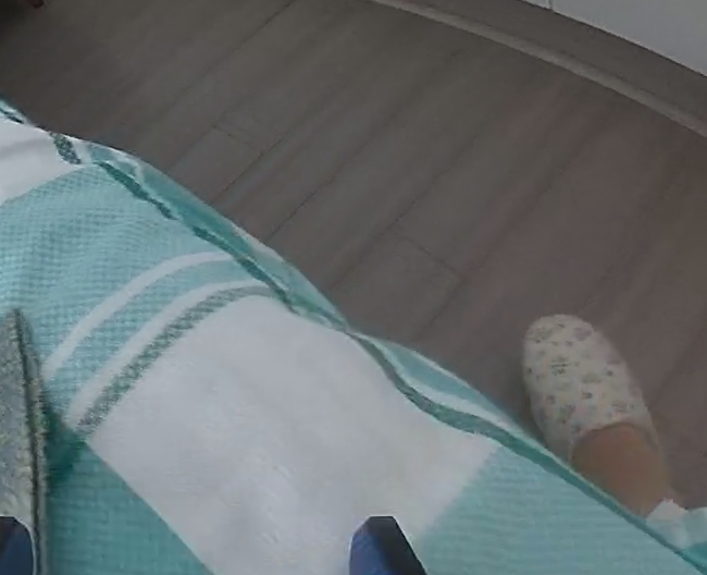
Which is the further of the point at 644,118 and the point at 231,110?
the point at 231,110

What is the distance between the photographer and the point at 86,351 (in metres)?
0.164

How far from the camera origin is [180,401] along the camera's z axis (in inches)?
5.99

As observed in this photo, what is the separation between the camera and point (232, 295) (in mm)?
176

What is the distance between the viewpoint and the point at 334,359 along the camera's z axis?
166 millimetres

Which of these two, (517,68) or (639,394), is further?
(517,68)

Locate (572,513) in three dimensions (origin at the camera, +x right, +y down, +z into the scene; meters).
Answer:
(0.052, 0.049, 0.141)

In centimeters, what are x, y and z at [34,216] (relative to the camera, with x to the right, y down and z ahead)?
(-10.4, -2.6, 20.3)

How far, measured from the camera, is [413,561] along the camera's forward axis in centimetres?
9.9

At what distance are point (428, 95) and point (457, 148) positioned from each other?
112 mm

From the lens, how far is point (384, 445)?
0.488 ft

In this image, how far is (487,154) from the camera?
80.7 cm

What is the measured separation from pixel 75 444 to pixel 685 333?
2.058 ft

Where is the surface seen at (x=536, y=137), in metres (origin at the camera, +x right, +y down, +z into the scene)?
(0.235, -0.186, 0.802)

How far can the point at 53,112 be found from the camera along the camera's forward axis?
112.9 cm

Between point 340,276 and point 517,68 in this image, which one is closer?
point 340,276

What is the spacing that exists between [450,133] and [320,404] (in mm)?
736

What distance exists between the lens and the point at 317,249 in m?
0.798

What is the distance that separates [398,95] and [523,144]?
0.199 m

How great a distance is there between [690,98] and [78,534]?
0.819m

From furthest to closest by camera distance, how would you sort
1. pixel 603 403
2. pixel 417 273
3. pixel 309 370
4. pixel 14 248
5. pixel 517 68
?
pixel 517 68 > pixel 417 273 > pixel 603 403 > pixel 14 248 > pixel 309 370

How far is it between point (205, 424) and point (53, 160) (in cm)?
14.0

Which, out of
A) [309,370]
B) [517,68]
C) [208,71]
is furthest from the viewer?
[208,71]
